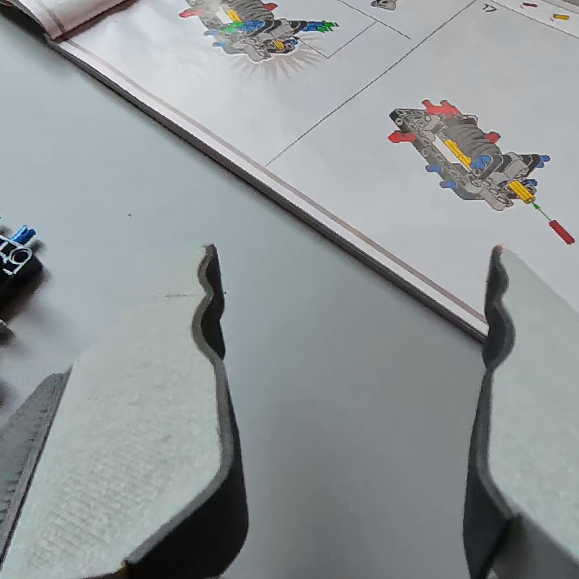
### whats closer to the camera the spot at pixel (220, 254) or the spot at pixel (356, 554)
The spot at pixel (356, 554).

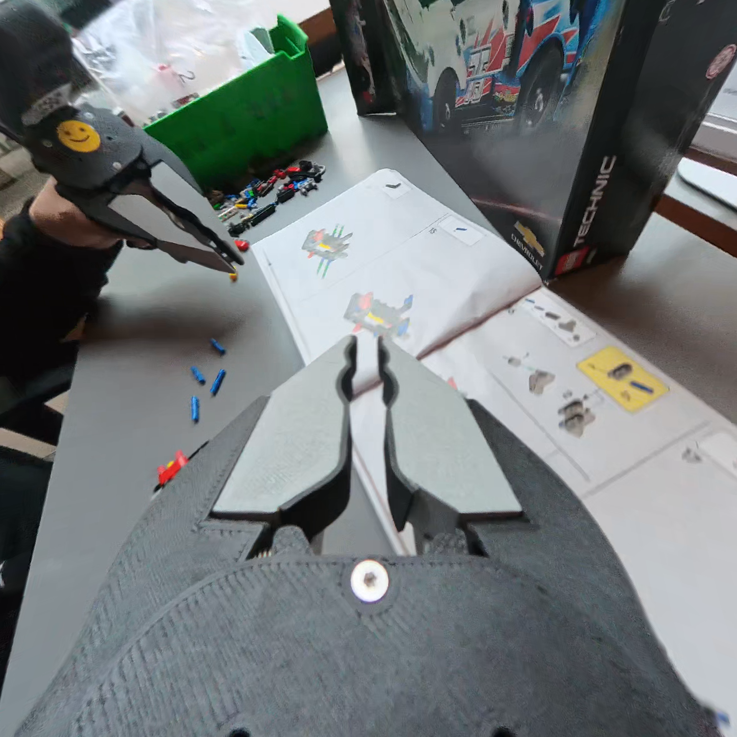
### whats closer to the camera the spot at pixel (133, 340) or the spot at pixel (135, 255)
The spot at pixel (133, 340).

